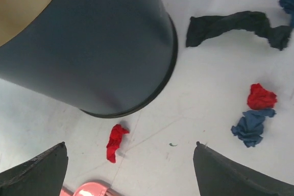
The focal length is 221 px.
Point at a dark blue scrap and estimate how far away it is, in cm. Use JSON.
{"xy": [251, 125], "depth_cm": 29.0}
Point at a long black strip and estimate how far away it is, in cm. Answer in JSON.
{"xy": [230, 23], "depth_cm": 31.4}
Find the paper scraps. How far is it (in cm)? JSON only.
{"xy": [261, 96], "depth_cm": 29.2}
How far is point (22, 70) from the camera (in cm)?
18.1
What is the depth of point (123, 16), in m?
0.207
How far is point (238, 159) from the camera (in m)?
0.303
